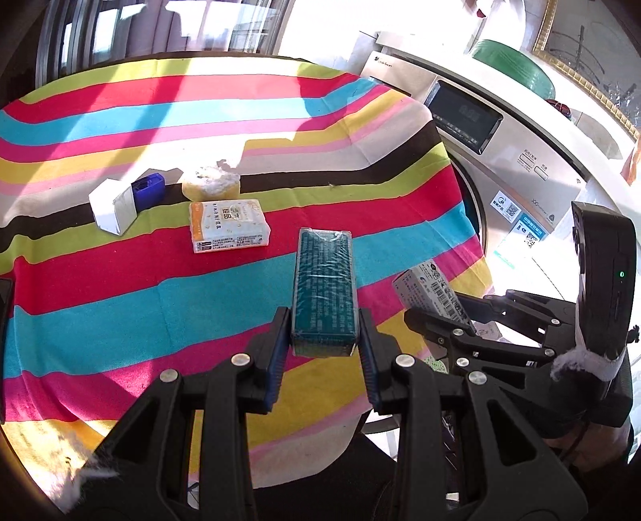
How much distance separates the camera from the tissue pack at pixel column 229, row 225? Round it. 21 cm
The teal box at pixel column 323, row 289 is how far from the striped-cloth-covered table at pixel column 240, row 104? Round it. 45 cm
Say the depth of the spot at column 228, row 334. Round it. 17 cm
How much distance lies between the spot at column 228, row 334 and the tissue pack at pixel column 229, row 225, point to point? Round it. 10 cm
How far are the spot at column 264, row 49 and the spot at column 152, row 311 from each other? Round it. 67 cm
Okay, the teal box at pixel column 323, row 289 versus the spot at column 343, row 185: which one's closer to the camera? The teal box at pixel column 323, row 289
